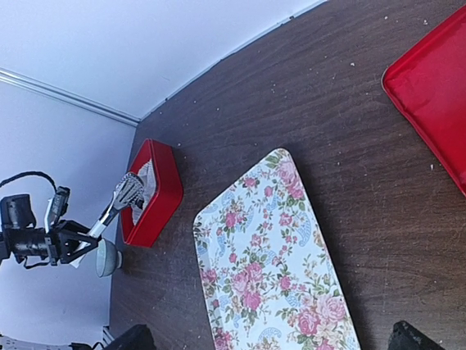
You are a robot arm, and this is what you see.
Q: fingertips to the red lid seen at 457,84, forward component along the gripper's axis only (millimetres)?
A: About 186 mm.
Q: Give the distance from the end effector fingertips to the floral tray seen at 284,335. I need it in millimetres.
A: About 232 mm.
Q: what's the side-to-side gap from the fingers to the red lid seen at 457,84
I need it in millimetres.
A: Right: 192 mm.
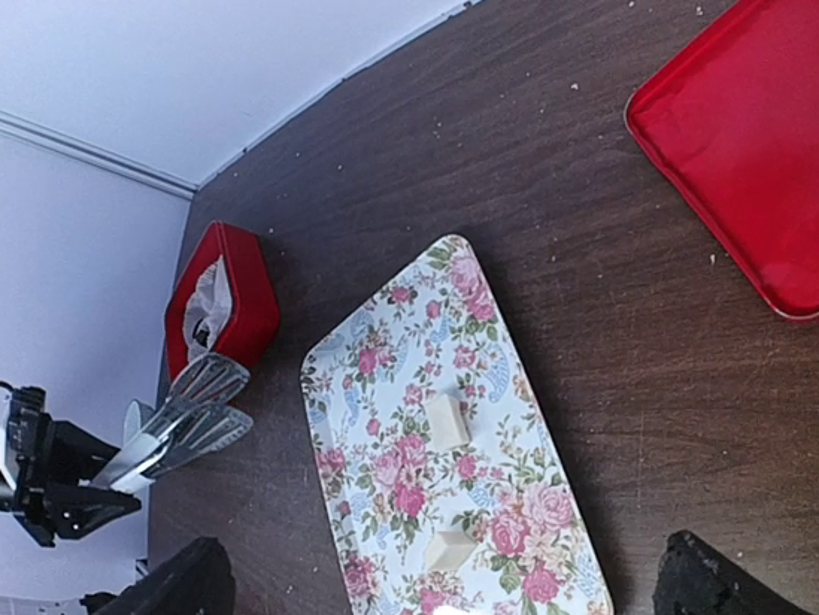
Q: fingertips to the floral tray seen at 528,599, forward component along the gripper's axis only (millimetres)?
A: About 114 mm.
Q: Give the distance from the end effector fingertips to the red lid seen at 774,118. I need it in millimetres.
A: About 296 mm.
Q: what's the side-to-side gap from the fingers to the floral tray seen at 528,599
I need it in millimetres.
A: Right: 55 mm.
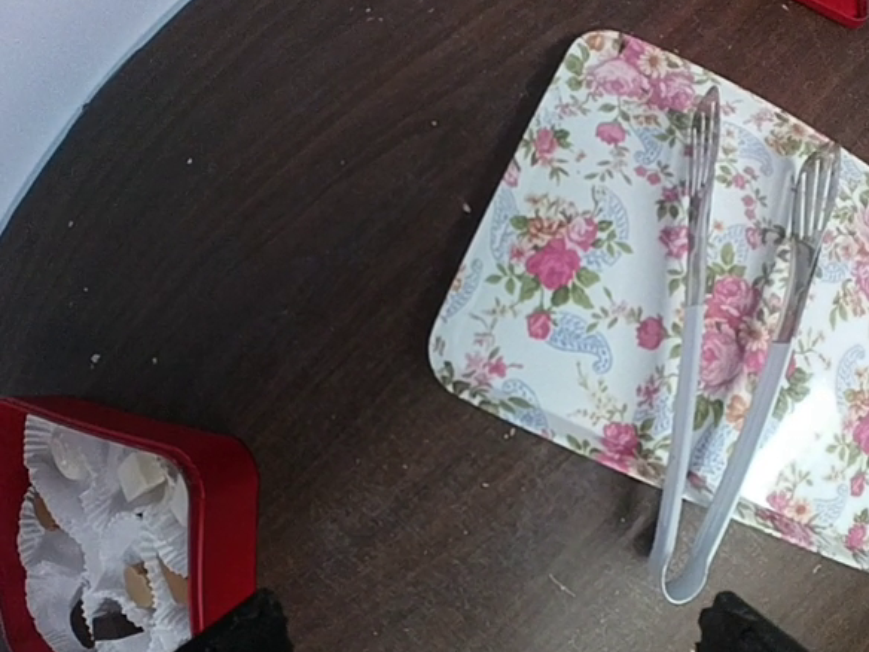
Q: fingertips to the red box seen at 216,463, forward component along the gripper's axis only (millimetres)?
A: About 110 mm.
Q: Give the distance from the end effector fingertips to the floral tray seen at 557,329. I need it in millimetres.
A: About 162 mm.
Q: what's the side-to-side gap from the fingers to the red box seen at 216,463
I need it in millimetres.
A: Left: 132 mm.
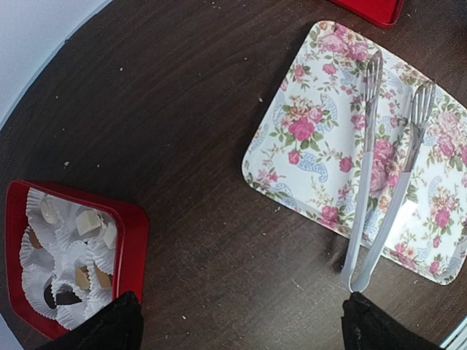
Q: fingertips to the floral tray seen at 302,160, forward component along the gripper's axis only (millimetres)?
A: About 162 mm.
Q: Give the distance from the end effector fingertips to the red box seen at 132,222. I need it in millimetres.
A: About 159 mm.
Q: what's the side-to-side gap from the fingers to the chocolate seen at 49,299
I need it in millimetres.
A: Left: 256 mm.
